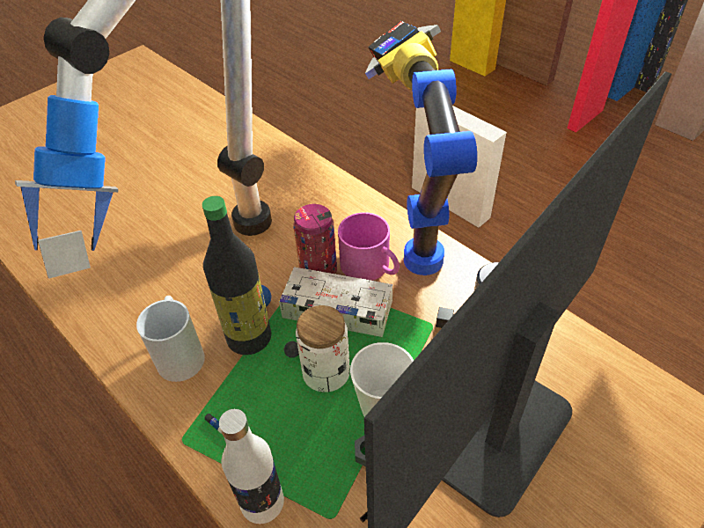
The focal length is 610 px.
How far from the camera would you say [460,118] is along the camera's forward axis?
87.04 inches

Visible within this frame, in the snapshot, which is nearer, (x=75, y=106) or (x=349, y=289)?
(x=75, y=106)

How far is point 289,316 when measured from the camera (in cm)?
104.5

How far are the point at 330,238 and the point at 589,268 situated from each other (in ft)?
1.352

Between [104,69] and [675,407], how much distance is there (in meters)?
1.533

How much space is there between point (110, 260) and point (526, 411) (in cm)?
79.4

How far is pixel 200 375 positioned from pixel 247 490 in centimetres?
28.9

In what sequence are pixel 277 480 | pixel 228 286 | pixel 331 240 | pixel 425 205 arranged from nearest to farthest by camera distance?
1. pixel 277 480
2. pixel 228 286
3. pixel 425 205
4. pixel 331 240

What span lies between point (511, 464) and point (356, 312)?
1.072 ft

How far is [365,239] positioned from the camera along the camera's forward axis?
1.153 m

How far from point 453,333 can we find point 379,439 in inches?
3.96

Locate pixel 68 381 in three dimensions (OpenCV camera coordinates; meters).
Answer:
(-0.933, 0.386, 2.015)

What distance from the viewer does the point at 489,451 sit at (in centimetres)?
87.3

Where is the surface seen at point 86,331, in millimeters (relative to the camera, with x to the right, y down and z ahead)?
(-455, 116, 1052)

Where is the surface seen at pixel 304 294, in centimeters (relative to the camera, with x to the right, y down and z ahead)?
(-8.1, 5.1, 102.9)

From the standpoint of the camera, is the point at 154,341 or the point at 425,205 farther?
the point at 425,205

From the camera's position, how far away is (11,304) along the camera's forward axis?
224.2cm

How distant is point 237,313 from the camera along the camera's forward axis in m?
0.924

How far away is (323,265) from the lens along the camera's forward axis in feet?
3.503

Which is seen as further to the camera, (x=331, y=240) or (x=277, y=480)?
(x=331, y=240)

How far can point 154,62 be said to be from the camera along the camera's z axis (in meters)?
1.647

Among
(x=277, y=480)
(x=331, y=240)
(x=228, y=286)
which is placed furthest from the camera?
(x=331, y=240)

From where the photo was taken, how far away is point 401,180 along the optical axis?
2.637m
